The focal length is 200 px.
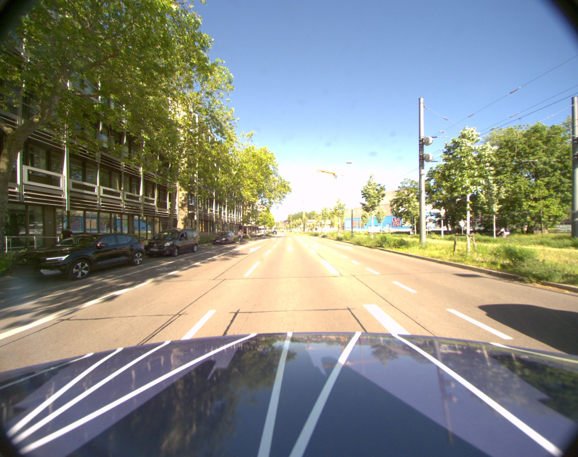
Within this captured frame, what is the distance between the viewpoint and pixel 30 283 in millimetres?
7019

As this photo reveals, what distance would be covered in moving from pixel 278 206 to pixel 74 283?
33808mm

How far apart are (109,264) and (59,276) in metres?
1.80

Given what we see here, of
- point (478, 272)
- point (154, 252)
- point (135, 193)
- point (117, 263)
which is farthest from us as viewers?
point (135, 193)

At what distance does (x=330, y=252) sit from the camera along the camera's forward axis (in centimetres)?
1408

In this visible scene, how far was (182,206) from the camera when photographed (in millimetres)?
29360

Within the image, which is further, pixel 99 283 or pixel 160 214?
pixel 160 214

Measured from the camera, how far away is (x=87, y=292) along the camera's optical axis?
6147mm

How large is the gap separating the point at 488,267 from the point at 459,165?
4.39m

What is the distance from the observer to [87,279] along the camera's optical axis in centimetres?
761

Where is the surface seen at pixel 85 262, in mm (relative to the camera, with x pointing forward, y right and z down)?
(7459, -7504, 1170)

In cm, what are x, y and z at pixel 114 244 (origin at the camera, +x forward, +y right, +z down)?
(880, -760, 57)

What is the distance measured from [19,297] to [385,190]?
806 inches

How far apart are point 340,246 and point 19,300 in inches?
694

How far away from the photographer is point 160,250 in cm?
1227

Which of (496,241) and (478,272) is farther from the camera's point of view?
(496,241)

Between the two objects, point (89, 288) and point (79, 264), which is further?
point (79, 264)

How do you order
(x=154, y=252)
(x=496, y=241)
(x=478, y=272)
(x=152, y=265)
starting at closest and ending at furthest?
1. (x=478, y=272)
2. (x=152, y=265)
3. (x=154, y=252)
4. (x=496, y=241)

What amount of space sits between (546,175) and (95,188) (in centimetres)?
5441

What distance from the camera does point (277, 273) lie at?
8017 mm

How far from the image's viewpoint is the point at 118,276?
8.25 m

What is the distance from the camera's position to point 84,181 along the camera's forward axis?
17.1 m

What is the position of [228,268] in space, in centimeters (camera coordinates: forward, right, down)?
(915, -279, 170)
